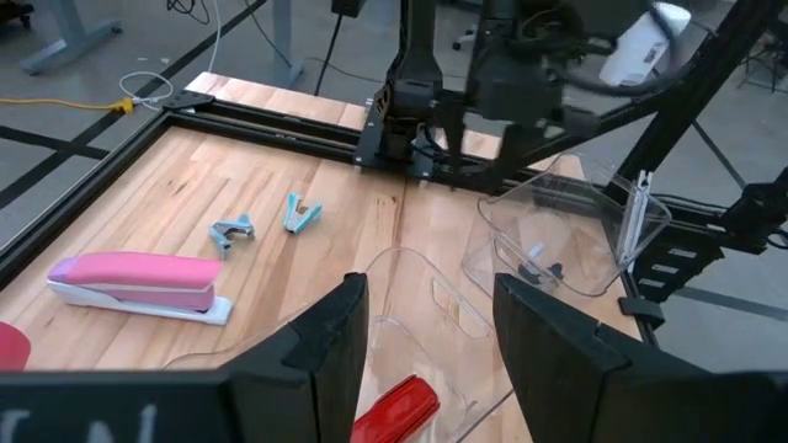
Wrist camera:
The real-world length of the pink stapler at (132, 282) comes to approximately 15.9 cm.
